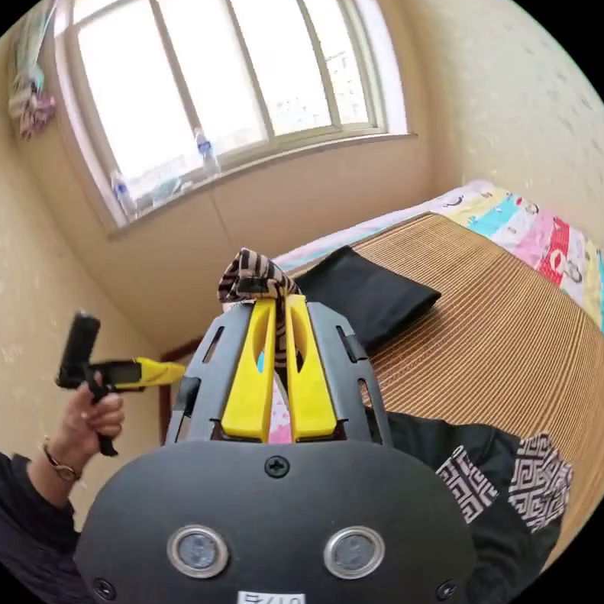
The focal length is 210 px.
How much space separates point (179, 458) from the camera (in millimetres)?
41

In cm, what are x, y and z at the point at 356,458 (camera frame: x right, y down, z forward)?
(1.5, 4.1, 4.7)

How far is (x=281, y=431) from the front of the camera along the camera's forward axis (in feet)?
1.099

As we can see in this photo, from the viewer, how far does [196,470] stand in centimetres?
3.9

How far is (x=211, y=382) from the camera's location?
0.068 m

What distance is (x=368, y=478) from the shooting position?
0.043 metres

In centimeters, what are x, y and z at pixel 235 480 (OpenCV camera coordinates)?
(-1.5, 4.3, 3.9)

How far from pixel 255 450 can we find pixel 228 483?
0.037ft

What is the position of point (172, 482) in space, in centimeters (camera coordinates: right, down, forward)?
(-3.0, 4.5, 3.5)

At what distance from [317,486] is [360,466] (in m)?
0.012

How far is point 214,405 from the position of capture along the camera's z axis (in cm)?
6.1

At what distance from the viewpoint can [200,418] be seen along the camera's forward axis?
0.186 feet

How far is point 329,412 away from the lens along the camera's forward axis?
6.5cm

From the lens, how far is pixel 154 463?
38 mm

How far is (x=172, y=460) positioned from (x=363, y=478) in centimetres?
4.9

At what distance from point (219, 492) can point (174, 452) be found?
0.054ft

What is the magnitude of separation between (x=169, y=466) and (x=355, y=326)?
40.8cm
